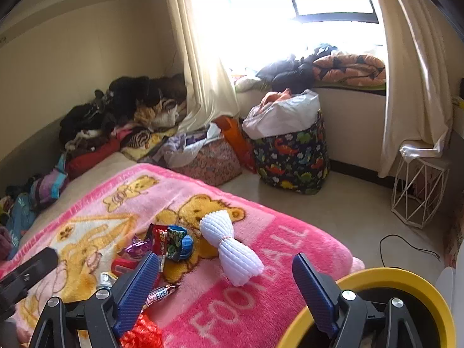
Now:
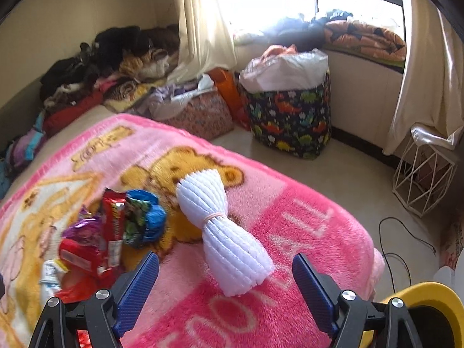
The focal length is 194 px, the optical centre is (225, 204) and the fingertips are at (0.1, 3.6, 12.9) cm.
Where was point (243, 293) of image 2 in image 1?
[244, 283]
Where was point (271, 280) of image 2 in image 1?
[263, 276]
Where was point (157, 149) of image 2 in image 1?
[181, 196]
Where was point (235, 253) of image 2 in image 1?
[238, 257]
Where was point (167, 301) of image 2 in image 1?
[196, 293]
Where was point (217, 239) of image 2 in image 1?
[227, 250]
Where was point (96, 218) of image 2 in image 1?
[147, 241]
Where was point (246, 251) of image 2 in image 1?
[245, 255]
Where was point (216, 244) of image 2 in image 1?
[226, 252]
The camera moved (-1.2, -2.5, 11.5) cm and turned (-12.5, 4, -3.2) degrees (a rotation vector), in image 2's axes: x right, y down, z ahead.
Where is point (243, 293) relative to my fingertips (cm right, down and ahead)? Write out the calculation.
In image 1: (244, 283)
Lens distortion: small
Corrected for the turn = (244, 283) rotated by (12.5, -4, 3.2) degrees = (227, 237)
Parallax in y = 237 - 293 = -56 px
Pixels from centre = 237 - 204 = 33 px
Depth = (focal length * move down - pixels from centre * move ahead) / parallax = (194 * (-2.5) - 33 * 11.5) / (-56) = (-485 - 379.5) / (-56) = -864.5 / (-56) = 15.4 cm
Right of the camera ~ 1.5 cm
Down from the camera ~ 7.7 cm
Offset = (right, down, depth) - fingertips = (1.5, 7.7, 15.4) - (0.1, 3.6, 12.9) = (1.4, 4.1, 2.5) cm
Between the fingers? no
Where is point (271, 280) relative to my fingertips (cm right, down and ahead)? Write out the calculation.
In image 1: (263, 276)
Lens distortion: small
Corrected for the turn = (263, 276) rotated by (12.5, -4, 3.2) degrees = (245, 232)
Parallax in y = 232 - 280 = -48 px
Pixels from centre = 232 - 204 = 28 px
Depth = (focal length * move down - pixels from centre * move ahead) / parallax = (194 * (-2.5) - 28 * 11.5) / (-48) = (-485 - 322) / (-48) = -807 / (-48) = 16.8 cm
Right of the camera ~ 4.3 cm
Down from the camera ~ 7.2 cm
Offset = (right, down, depth) - fingertips = (4.3, 7.2, 16.8) - (0.1, 3.6, 12.9) = (4.2, 3.6, 3.9) cm
Between the fingers? no
